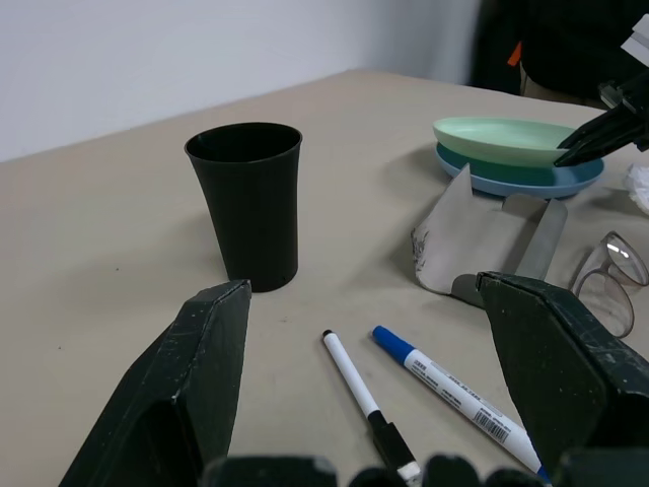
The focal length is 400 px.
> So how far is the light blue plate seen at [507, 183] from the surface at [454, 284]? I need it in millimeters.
about 178 millimeters
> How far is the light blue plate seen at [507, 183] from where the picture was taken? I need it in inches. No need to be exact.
about 16 inches
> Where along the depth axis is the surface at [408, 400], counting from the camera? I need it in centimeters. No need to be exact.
about 23 centimeters
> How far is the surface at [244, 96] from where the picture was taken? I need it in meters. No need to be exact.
about 0.81 meters
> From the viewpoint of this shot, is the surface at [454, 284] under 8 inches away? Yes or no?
no
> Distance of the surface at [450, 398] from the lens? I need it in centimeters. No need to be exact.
about 22 centimeters
